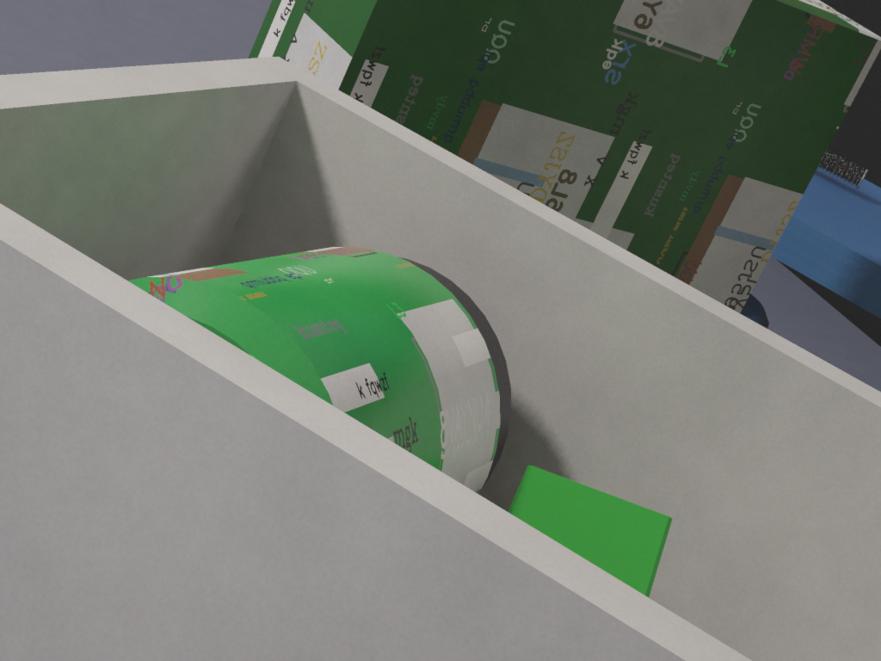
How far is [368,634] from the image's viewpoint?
0.298 metres

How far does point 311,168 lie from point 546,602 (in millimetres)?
231

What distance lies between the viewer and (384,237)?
49.1 centimetres

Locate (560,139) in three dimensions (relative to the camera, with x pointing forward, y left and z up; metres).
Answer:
(0.573, -0.036, 0.058)

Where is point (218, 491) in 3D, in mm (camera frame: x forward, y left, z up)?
(304, 36, -26)

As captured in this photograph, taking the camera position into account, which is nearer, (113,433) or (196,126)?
(113,433)

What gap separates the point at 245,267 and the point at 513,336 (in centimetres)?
10.7

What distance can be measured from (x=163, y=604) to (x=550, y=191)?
0.295 m

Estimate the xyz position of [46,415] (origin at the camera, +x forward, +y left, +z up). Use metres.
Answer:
(0.314, 0.066, -0.014)

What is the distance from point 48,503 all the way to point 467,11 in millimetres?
260

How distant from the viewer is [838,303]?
430.9cm

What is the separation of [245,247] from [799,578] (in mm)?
169

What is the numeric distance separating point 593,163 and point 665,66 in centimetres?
3.7

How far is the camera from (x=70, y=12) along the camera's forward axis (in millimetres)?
3789

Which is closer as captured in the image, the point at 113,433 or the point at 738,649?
the point at 113,433

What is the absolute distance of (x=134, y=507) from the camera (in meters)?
0.311

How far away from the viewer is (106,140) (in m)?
0.417

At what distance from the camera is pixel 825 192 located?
0.811 meters

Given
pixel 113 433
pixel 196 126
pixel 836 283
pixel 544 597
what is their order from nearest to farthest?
pixel 544 597
pixel 113 433
pixel 196 126
pixel 836 283

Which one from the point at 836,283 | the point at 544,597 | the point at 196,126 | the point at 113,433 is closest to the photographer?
the point at 544,597

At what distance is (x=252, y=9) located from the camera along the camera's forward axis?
14.840 feet

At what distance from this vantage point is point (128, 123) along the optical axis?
0.422 meters
